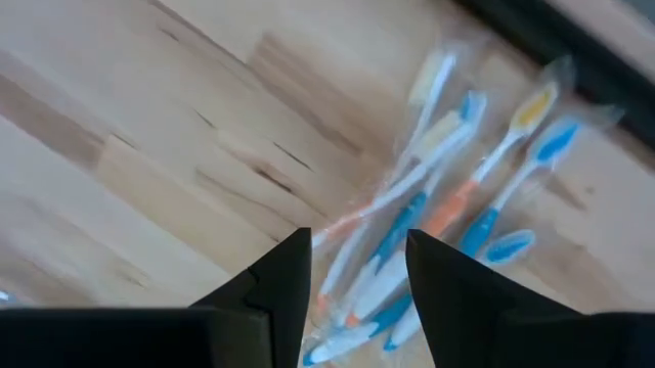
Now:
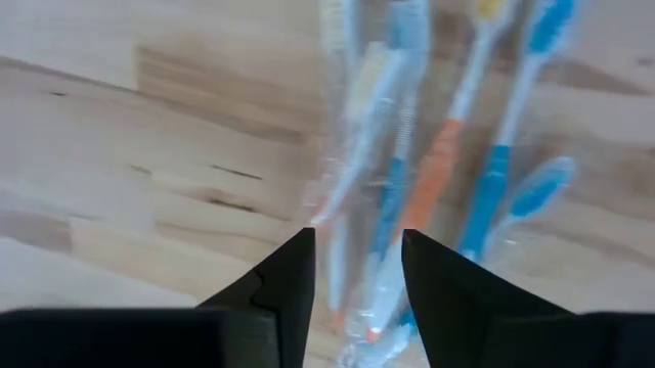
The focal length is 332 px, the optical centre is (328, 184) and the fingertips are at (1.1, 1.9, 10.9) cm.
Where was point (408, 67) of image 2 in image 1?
[464, 137]
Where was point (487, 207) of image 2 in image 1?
[472, 247]
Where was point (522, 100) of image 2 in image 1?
[516, 186]
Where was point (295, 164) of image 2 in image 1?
[344, 169]
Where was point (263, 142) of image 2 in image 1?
[328, 144]
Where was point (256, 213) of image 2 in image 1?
[293, 195]
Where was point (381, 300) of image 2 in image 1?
[371, 292]
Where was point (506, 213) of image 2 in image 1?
[482, 255]
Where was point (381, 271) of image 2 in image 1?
[381, 268]
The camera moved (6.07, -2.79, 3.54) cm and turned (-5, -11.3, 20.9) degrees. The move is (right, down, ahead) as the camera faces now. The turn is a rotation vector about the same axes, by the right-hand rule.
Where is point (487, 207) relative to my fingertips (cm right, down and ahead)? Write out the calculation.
Match in image 1: (472, 247)
Lens distortion: small
Corrected for the turn = (472, 247) rotated by (5, 11.3, -20.9) degrees = (566, 149)
Parallax in x = 566 - 487 = 79 px
Pixels from centre = 566 - 328 = 238 px
Depth = (focal length * move right - pixels from centre * move ahead) / parallax = (332 * 6.07 - 238 * 3.54) / 79 = (2015.24 - 842.52) / 79 = 1172.72 / 79 = 14.8 cm
Right of the camera = (x - centre x) * depth / focal length = (487 - 328) * 14.8 / 332 = 7.1 cm
Down from the camera = (y - centre y) * depth / focal length = (207 - 184) * 14.8 / 332 = 1.0 cm
Offset = (right, down, depth) - fingertips = (7.1, 1.0, 14.8) - (1.1, 1.9, 10.9) = (6.0, -0.9, 3.9) cm
Between the fingers? no
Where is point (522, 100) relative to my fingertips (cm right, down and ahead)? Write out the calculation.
Match in image 1: (516, 186)
Lens distortion: small
Corrected for the turn = (516, 186) rotated by (5, 11.3, -20.9) degrees = (597, 64)
Parallax in x = 597 - 522 = 75 px
Pixels from centre = 597 - 328 = 269 px
Depth = (focal length * move right - pixels from centre * move ahead) / parallax = (332 * 6.07 - 269 * 3.54) / 75 = (2015.24 - 952.26) / 75 = 1062.98 / 75 = 14.2 cm
Right of the camera ~ 8.4 cm
Down from the camera ~ -3.7 cm
Offset = (right, down, depth) - fingertips = (8.4, -3.7, 14.2) - (1.1, 1.9, 10.9) = (7.3, -5.6, 3.3) cm
Between the fingers? no
